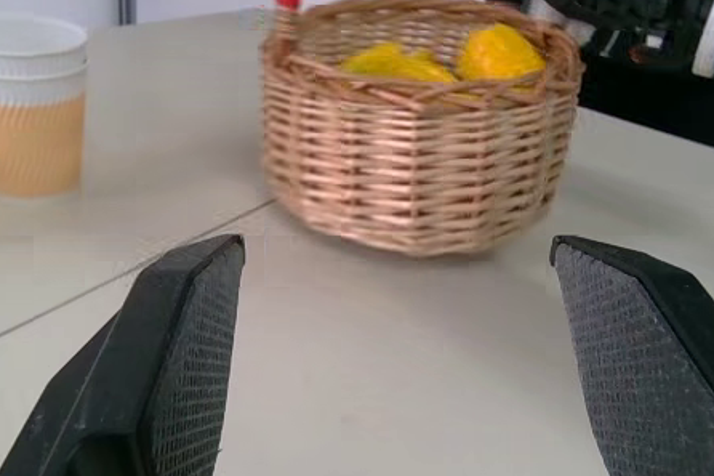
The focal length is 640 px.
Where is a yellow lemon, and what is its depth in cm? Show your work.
Position in the image: (495, 53)
Endpoints: (462, 54), (535, 49)
Apparent span = √((535 - 462)² + (54 - 49)²) = 73 px
Real span ≈ 4.5 cm
Depth = focal length · real span / apparent span = 640 · 4.5 / 73 = 39.5 cm
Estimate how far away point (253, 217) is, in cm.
39.4
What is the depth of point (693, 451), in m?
0.064
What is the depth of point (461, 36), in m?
0.444
